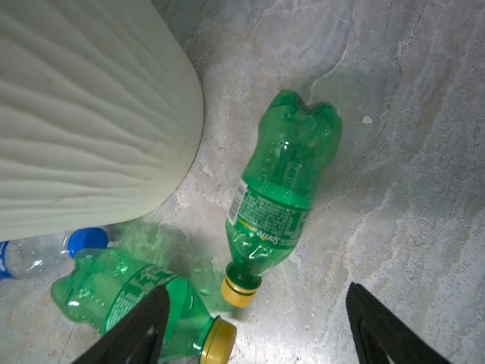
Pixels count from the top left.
Suppose a light puff of air blows the yellow cap at <217, 348> slightly toward the camera's left. Do the yellow cap at <217, 348> and the green bottle at <300, 132> end up closer together or further apart?

Further apart.

A tray lid slides in from the camera's right side. Which is hidden last: the yellow cap at <217, 348> or the green bottle at <300, 132>?

The yellow cap.

If rows were numbered upward starting from the bottom edge, which of the green bottle at <300, 132> or the yellow cap at <217, 348> would be in a higher-numbered row?

The green bottle.

